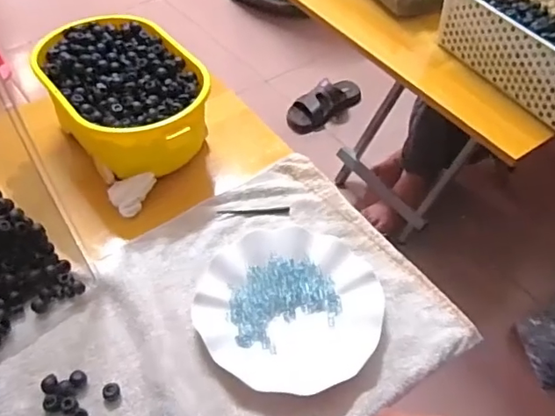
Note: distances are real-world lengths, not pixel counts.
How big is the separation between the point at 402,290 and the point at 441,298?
0.041m

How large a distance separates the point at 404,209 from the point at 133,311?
0.831 meters

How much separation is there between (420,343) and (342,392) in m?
0.098

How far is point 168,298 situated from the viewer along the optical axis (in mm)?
557

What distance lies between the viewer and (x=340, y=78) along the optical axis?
156.8 cm

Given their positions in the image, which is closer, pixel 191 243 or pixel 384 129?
pixel 191 243

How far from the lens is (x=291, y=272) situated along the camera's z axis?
0.576 metres

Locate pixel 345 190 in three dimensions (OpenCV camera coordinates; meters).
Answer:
(0.172, -0.043, 1.353)

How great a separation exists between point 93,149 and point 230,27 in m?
1.297

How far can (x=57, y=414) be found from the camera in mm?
475

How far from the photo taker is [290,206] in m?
0.647

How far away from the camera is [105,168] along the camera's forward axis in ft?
2.102

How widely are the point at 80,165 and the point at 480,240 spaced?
2.977 ft

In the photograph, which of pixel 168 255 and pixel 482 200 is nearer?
pixel 168 255

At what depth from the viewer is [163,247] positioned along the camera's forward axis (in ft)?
1.964

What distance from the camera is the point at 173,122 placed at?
1.954ft

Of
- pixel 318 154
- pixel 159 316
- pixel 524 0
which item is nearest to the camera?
pixel 159 316

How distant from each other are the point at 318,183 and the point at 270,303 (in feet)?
0.606

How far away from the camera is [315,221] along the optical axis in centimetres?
63.1

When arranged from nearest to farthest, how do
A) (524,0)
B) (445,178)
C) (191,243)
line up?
(191,243)
(524,0)
(445,178)

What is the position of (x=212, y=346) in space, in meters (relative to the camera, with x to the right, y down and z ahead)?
(-0.062, 0.132, 0.511)

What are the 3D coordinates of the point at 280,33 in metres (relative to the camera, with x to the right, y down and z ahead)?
(0.010, -0.572, 1.757)
